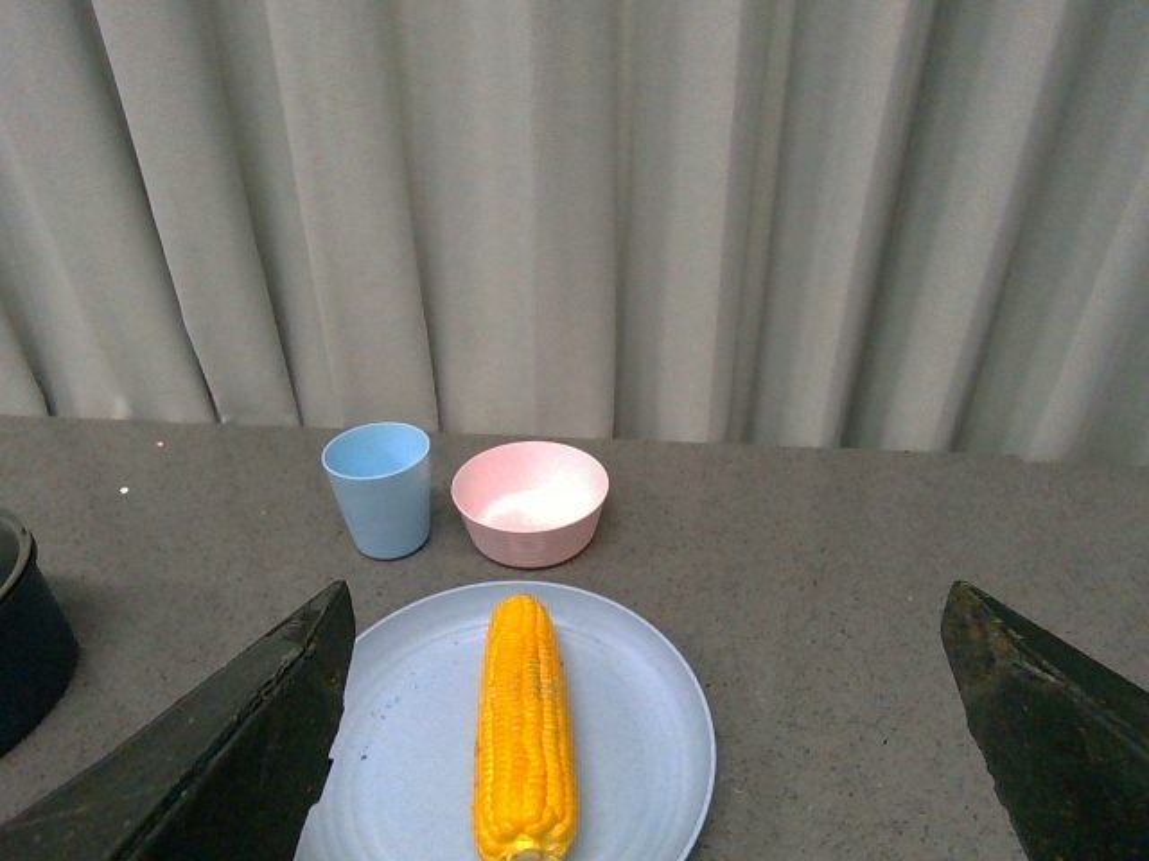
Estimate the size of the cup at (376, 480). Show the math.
Actual size ≈ 10.5 cm
Opposite edges: (376, 424), (376, 558)
Apparent size = 558 − 424 = 134 px
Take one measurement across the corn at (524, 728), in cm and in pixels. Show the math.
Actual size ≈ 4.6 cm
Opposite edges: (478, 728), (570, 728)
Apparent size = 570 − 478 = 92 px
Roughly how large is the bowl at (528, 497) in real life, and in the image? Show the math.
Actual size ≈ 11.4 cm
Opposite edges: (456, 504), (602, 504)
Apparent size = 602 − 456 = 146 px
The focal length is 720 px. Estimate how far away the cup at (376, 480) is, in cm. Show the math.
Depth = focal length × actual size ÷ apparent size = 720 × 10.5 ÷ 134 = 56.4 cm
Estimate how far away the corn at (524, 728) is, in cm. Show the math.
Depth = focal length × actual size ÷ apparent size = 720 × 4.6 ÷ 92 = 36.0 cm
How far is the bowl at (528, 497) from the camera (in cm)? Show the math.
Depth = focal length × actual size ÷ apparent size = 720 × 11.4 ÷ 146 = 56.2 cm
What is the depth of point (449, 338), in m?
0.677
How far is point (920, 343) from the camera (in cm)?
64.2
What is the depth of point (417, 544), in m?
0.552
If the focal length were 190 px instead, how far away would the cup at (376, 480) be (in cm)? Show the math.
Depth = focal length × actual size ÷ apparent size = 190 × 10.5 ÷ 134 = 14.9 cm
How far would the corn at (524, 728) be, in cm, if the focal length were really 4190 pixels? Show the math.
Depth = focal length × actual size ÷ apparent size = 4190 × 4.6 ÷ 92 = 209.5 cm
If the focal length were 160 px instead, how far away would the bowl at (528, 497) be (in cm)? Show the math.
Depth = focal length × actual size ÷ apparent size = 160 × 11.4 ÷ 146 = 12.5 cm
